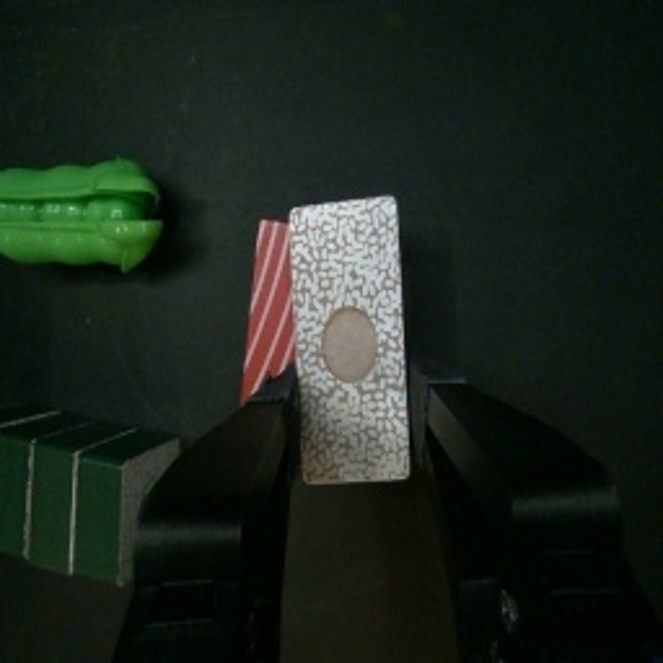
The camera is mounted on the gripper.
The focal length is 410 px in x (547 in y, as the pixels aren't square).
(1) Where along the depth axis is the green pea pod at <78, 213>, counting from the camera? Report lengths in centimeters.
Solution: 17.3
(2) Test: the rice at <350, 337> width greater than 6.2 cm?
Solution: No
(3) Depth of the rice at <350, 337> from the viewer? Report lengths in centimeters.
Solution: 12.9
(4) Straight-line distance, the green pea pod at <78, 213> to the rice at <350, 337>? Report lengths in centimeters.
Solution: 12.9
